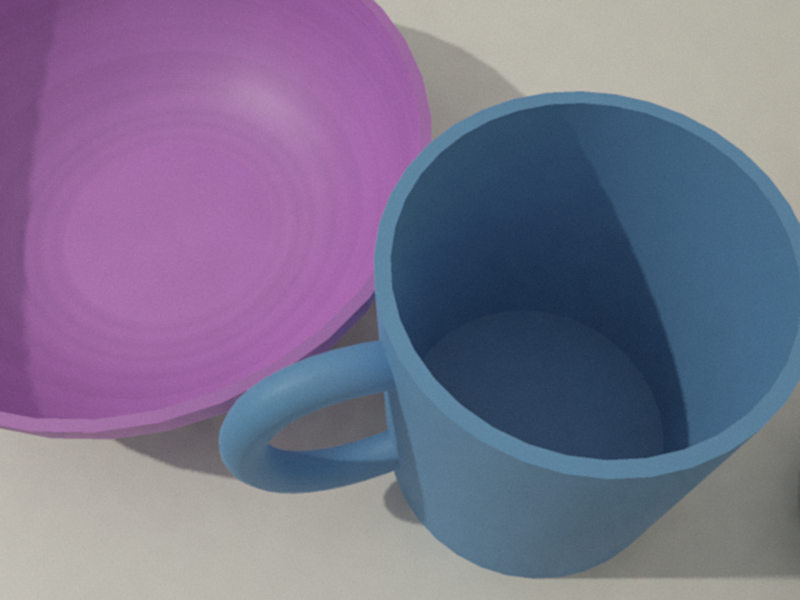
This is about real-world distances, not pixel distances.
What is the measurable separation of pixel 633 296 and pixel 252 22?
148 millimetres

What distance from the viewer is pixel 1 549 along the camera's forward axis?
0.224 meters

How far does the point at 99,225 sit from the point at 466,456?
0.164 metres

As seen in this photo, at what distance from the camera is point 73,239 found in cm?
26.2

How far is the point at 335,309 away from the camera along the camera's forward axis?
0.230 metres

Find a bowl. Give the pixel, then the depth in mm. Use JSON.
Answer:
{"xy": [188, 199], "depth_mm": 268}

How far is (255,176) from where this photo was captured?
0.891 feet

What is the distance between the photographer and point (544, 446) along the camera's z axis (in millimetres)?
230

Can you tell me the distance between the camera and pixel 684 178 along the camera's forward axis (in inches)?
6.86

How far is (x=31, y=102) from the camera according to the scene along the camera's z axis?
0.889ft

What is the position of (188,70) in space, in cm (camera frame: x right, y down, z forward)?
(-7.0, -7.5, 28.1)

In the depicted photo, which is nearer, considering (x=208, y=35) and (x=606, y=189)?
(x=606, y=189)

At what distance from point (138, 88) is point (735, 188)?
7.73 inches

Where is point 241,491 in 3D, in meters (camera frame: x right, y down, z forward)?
(-0.043, 0.052, 0.230)

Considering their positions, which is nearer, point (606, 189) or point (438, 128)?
point (606, 189)

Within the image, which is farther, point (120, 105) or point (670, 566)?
point (120, 105)

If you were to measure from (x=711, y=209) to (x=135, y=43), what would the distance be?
0.635 ft

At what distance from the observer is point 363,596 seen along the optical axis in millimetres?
217
